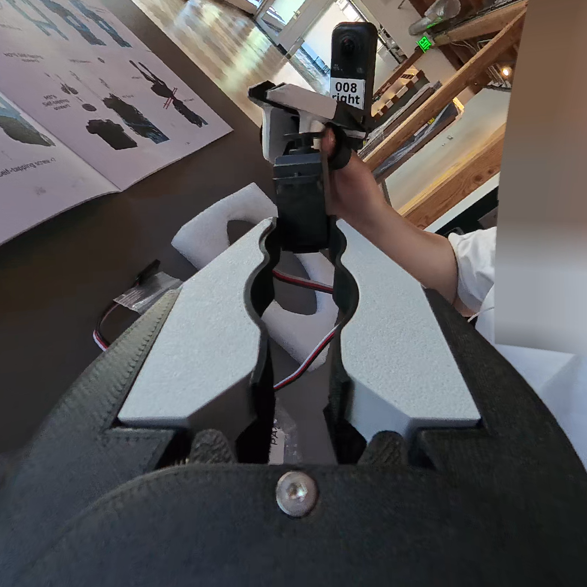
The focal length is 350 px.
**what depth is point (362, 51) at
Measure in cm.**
Roughly 30.6 cm.

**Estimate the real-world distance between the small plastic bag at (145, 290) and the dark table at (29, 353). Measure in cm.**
Roughly 5.0 cm.

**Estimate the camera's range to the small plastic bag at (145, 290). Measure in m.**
Roughly 0.163 m.

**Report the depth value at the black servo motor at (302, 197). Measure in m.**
Roughly 0.129 m.

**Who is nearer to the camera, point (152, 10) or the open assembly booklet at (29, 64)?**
The open assembly booklet at (29, 64).

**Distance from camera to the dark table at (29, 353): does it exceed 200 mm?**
No.

